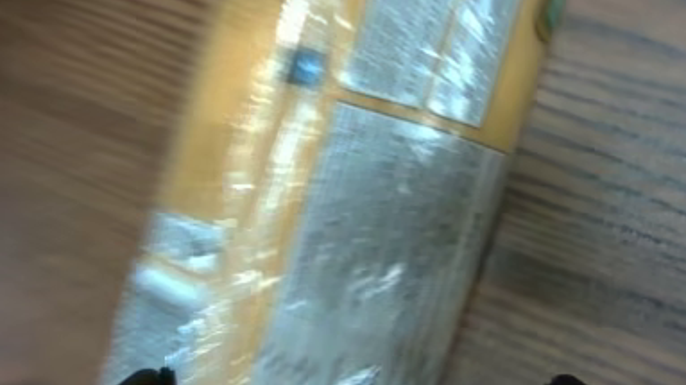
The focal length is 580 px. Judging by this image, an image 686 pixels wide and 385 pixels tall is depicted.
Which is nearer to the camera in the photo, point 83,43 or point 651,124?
point 651,124

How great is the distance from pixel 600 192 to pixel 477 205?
0.037 metres

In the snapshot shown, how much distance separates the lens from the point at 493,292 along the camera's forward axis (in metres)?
0.147

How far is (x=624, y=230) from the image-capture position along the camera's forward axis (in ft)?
0.453

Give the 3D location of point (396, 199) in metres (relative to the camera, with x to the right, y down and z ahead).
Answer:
(0.012, 0.002, 0.125)

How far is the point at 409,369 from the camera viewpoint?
126mm

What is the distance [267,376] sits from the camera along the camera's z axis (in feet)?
0.435

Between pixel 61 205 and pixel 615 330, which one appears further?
pixel 61 205

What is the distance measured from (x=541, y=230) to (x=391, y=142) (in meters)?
0.048

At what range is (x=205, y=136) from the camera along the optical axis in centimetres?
14.3

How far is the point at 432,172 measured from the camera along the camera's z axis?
0.124 m

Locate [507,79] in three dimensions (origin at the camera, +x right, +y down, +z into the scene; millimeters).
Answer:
(36, -24, 124)

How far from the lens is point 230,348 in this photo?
13.6 cm

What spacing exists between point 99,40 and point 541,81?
0.451 ft

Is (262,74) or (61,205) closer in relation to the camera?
(262,74)

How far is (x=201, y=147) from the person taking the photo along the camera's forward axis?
5.64 inches

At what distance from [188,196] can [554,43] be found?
9.9cm

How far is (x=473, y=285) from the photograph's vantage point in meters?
0.149

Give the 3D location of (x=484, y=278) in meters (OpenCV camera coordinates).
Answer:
(0.036, 0.022, 0.148)

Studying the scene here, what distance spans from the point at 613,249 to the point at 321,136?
76mm

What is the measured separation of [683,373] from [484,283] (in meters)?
0.050
